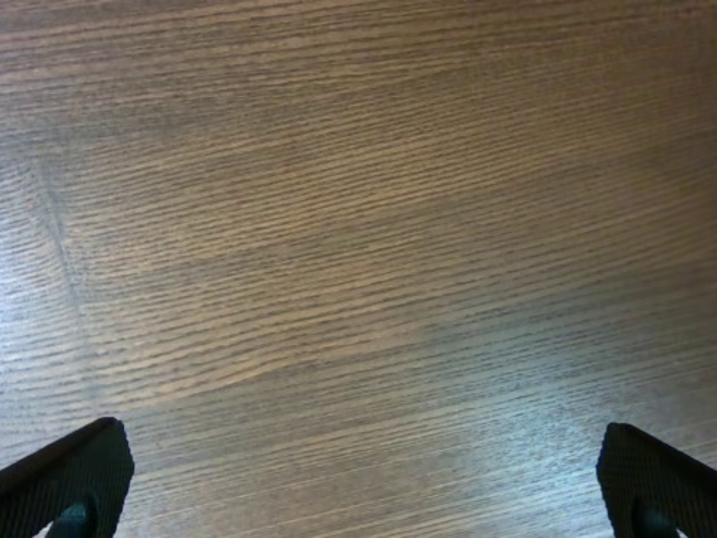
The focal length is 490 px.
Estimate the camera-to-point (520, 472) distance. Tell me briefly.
About 21.6 centimetres.

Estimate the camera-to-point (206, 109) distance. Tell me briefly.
About 18.5 centimetres.

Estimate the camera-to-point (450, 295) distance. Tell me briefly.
About 20.4 centimetres.

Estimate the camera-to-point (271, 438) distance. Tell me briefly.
About 20.1 centimetres.

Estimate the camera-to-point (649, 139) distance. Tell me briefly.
About 20.8 centimetres.

